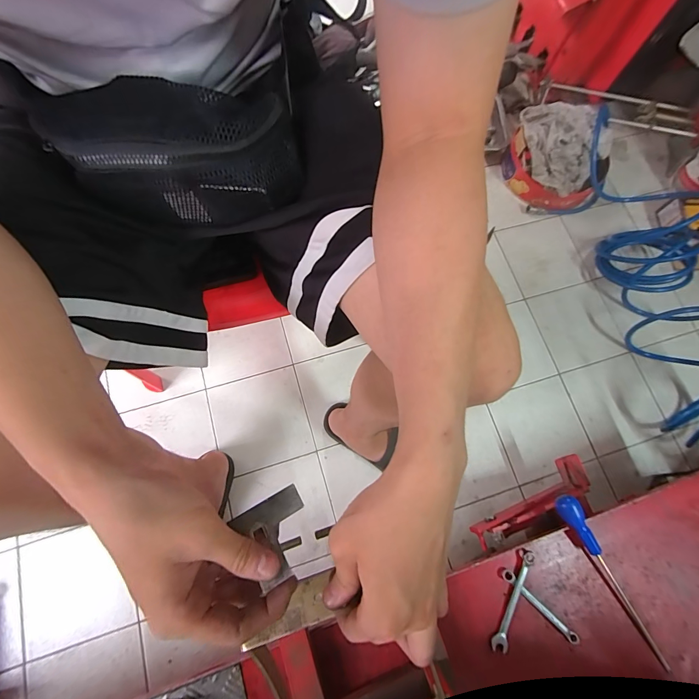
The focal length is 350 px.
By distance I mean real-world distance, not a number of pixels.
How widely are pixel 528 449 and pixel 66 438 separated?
2.663 feet

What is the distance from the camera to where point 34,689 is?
60.0 centimetres

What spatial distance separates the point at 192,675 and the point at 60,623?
26.1 cm

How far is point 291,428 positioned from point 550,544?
508 millimetres

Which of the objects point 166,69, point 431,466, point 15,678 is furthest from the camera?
point 15,678

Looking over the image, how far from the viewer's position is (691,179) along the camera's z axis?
0.903 m

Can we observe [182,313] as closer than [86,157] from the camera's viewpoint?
No

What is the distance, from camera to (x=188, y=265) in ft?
1.312

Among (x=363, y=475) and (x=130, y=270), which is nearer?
(x=130, y=270)

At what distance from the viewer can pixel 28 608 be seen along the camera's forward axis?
63.7 cm

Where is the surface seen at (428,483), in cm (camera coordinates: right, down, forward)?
(4.7, 7.9, 20.8)

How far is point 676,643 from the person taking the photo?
516 mm

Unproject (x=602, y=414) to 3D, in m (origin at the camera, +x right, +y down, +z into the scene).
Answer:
(0.571, 0.146, 0.790)

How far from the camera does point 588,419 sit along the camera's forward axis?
2.582ft

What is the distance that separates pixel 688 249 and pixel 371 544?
1006mm

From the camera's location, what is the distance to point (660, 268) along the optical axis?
0.909 meters

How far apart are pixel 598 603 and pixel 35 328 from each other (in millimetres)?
768

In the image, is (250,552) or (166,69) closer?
(250,552)

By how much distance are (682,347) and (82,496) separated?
110.8cm

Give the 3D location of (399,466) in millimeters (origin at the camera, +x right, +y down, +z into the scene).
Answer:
(31, 73, 217)

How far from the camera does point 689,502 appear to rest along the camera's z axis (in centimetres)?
57.9

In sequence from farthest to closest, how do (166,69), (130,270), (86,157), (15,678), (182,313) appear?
1. (15,678)
2. (182,313)
3. (130,270)
4. (166,69)
5. (86,157)

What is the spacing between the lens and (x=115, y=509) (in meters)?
0.197
